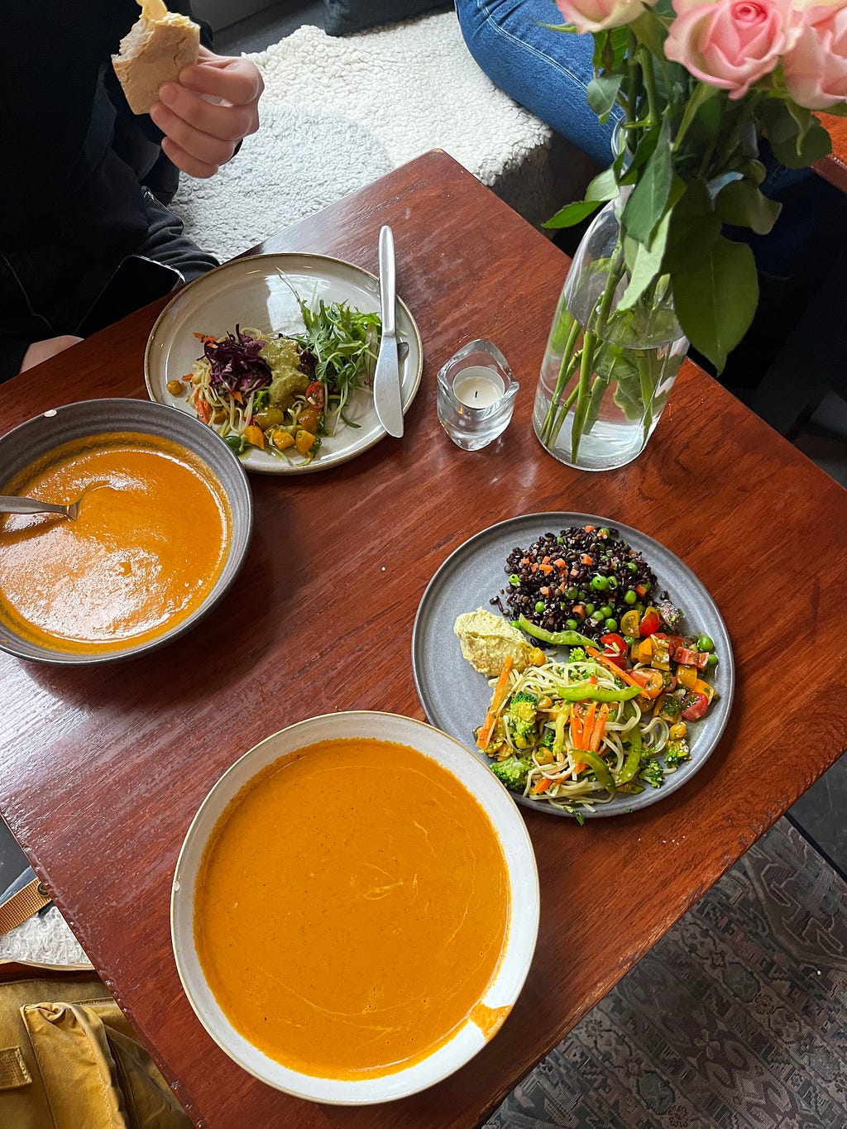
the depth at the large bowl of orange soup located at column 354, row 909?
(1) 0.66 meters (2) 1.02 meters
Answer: (1)
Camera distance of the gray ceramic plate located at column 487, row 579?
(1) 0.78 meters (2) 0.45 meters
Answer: (1)
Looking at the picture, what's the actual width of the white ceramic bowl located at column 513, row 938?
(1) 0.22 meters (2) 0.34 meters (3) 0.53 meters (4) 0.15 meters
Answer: (1)
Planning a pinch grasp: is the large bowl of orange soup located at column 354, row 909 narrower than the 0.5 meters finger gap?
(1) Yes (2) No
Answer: (1)
